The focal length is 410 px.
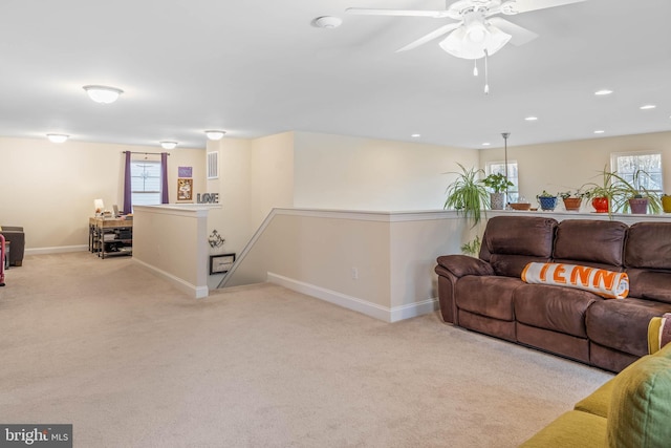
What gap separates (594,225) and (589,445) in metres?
2.74

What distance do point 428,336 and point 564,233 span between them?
59.6 inches

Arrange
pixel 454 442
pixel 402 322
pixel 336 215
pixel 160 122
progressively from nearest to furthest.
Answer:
1. pixel 454 442
2. pixel 402 322
3. pixel 336 215
4. pixel 160 122

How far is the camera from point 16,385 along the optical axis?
2.68 metres

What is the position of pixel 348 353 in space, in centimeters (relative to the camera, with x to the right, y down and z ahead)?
(10, 103, 327)

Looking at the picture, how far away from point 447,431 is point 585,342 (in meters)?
1.45

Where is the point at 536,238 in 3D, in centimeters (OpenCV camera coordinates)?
(185, 14, 380)

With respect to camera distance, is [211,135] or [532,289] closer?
[532,289]

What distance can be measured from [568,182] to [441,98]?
5.22 meters

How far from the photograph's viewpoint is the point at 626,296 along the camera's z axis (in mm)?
3057

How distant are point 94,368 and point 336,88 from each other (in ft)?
10.4

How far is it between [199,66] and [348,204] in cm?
404

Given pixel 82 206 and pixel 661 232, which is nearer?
pixel 661 232

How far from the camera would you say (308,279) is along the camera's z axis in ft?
17.3

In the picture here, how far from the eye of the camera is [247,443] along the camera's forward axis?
2061 millimetres

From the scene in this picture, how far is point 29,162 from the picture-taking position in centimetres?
814

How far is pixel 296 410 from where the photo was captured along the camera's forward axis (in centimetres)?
238

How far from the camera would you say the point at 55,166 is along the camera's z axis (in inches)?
330

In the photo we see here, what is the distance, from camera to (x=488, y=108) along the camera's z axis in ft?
16.9

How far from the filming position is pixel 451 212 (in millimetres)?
4652

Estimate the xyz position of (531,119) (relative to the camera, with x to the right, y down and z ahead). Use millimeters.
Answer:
(2785, -1493, 5855)

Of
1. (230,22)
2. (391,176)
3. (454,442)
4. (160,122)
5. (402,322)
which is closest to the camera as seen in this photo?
(454,442)

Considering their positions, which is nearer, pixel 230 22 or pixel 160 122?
pixel 230 22
